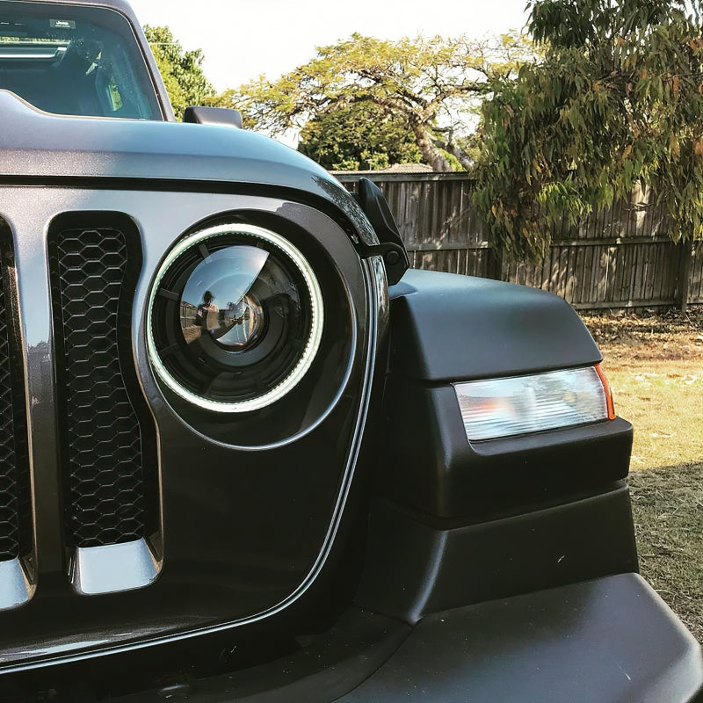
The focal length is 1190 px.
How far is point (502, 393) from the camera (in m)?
1.265
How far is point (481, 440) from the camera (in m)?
1.247
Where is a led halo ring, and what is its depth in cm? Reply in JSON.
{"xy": [310, 339], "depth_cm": 118.6}
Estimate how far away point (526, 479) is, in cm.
126.1
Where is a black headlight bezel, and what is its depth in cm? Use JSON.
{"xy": [322, 363], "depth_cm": 119.6}
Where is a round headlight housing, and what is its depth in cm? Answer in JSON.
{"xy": [235, 318], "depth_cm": 114.0}
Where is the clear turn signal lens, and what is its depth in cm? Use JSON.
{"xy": [533, 403], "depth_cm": 127.8}
